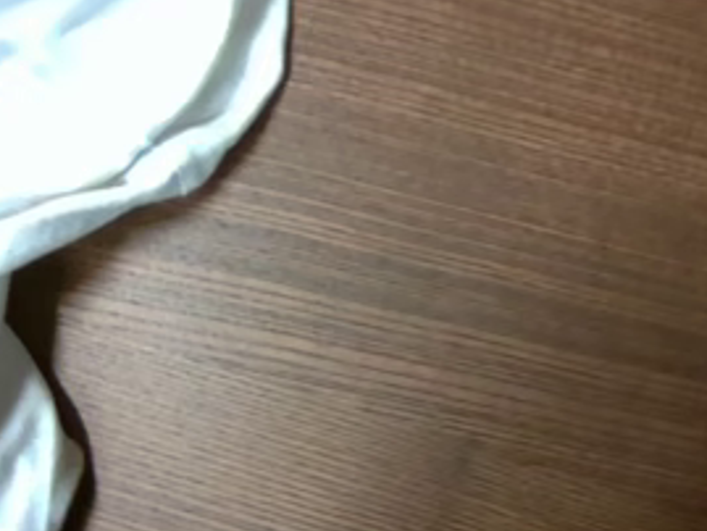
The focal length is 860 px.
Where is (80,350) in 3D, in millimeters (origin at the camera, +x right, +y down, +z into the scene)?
(-77, 25, 266)

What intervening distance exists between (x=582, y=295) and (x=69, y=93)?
15.4cm

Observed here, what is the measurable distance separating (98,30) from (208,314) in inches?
3.31

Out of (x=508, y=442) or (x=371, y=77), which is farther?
(x=371, y=77)

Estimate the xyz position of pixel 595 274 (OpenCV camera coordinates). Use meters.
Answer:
(0.073, 0.003, 0.249)

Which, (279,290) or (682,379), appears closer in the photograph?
(682,379)

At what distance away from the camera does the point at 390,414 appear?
0.25 meters

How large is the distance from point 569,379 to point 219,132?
0.407 ft

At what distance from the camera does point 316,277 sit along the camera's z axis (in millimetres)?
260

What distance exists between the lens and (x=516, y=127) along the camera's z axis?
25.9 cm

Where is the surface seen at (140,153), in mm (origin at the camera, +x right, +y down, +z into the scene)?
(-57, -30, 255)

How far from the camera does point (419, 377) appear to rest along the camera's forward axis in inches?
9.88

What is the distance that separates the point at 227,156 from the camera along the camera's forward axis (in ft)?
0.88

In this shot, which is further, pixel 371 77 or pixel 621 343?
pixel 371 77

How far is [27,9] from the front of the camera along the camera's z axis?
10.08 inches

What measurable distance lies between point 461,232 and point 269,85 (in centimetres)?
7.2

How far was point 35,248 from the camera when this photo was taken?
24.7 cm

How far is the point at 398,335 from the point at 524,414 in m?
0.04

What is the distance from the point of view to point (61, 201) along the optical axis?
0.818ft

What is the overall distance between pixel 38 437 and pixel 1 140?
8.0 centimetres

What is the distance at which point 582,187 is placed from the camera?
0.831ft
